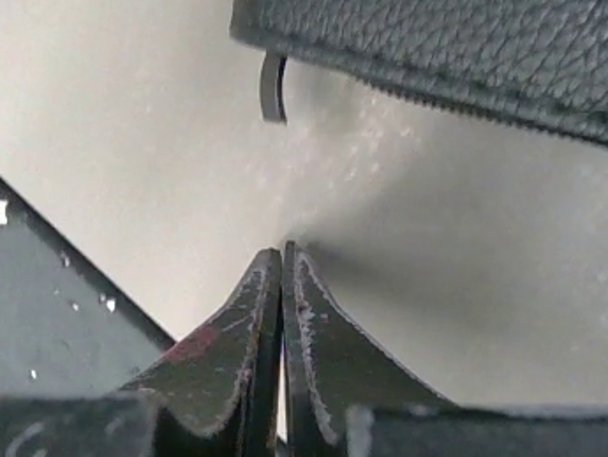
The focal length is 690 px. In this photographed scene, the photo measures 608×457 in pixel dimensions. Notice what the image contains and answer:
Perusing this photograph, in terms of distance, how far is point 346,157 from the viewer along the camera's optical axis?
0.471 feet

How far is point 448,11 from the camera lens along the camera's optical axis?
9.4 centimetres

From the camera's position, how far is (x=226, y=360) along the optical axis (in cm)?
8.9

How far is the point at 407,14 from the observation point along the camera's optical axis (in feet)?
0.321

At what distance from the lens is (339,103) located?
14.1 cm

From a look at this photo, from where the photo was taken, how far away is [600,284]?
133mm

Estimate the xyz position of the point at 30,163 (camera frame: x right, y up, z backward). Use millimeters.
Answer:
(-68, 16, -171)

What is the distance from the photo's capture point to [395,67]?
0.330 feet

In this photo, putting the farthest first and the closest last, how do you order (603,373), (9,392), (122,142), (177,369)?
1. (9,392)
2. (122,142)
3. (603,373)
4. (177,369)

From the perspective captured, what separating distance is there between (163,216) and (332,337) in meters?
0.076

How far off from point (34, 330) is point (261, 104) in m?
0.088

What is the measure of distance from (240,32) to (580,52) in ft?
0.186

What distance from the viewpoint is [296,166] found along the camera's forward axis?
0.485 feet

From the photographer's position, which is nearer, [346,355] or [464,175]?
[346,355]

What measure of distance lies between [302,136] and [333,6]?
4.4 centimetres

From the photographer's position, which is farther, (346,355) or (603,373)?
(603,373)

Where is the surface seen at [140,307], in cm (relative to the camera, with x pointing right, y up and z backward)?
(-4.0, -1.9, -17.0)

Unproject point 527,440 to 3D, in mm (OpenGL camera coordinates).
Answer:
(11, -10, -34)

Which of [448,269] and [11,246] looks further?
[11,246]

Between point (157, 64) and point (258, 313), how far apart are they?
2.88 inches

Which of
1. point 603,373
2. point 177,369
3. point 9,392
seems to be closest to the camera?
point 177,369

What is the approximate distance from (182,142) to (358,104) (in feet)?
0.138

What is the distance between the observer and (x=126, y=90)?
15.8cm
